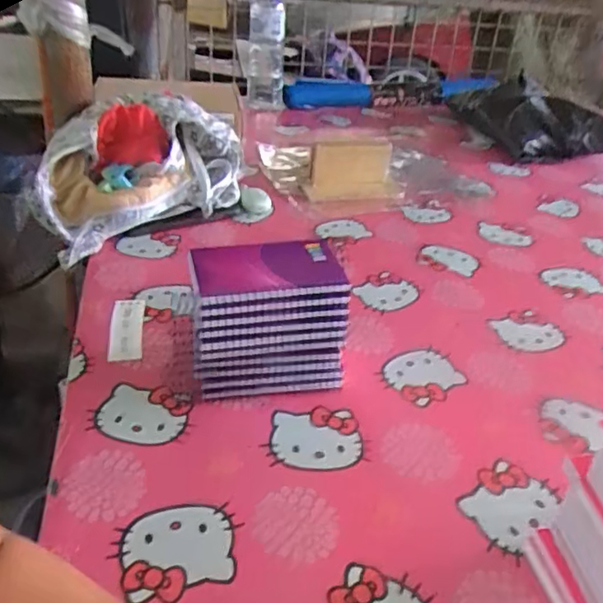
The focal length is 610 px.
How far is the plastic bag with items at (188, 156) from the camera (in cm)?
86.1
